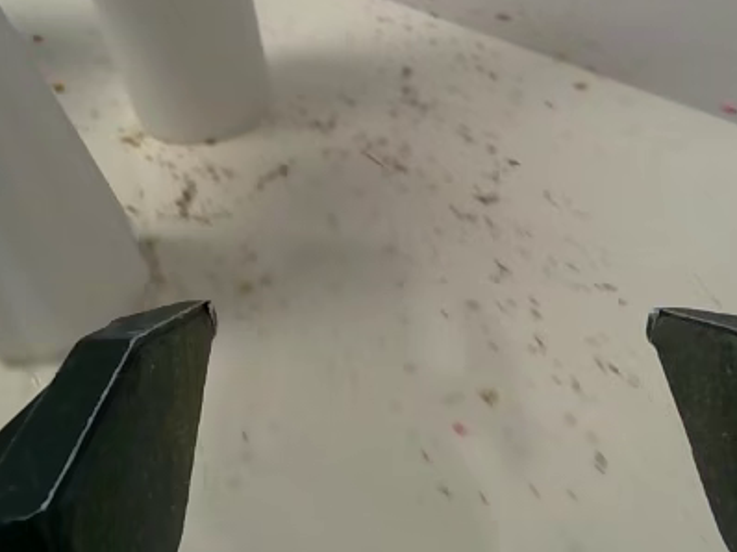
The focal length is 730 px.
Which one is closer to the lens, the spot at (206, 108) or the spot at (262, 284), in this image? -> The spot at (262, 284)
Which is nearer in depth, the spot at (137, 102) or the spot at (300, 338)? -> The spot at (300, 338)
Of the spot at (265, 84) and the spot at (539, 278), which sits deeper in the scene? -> The spot at (265, 84)
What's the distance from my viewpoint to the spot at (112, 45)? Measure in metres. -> 0.350 m
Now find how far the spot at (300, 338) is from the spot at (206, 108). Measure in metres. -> 0.150 m
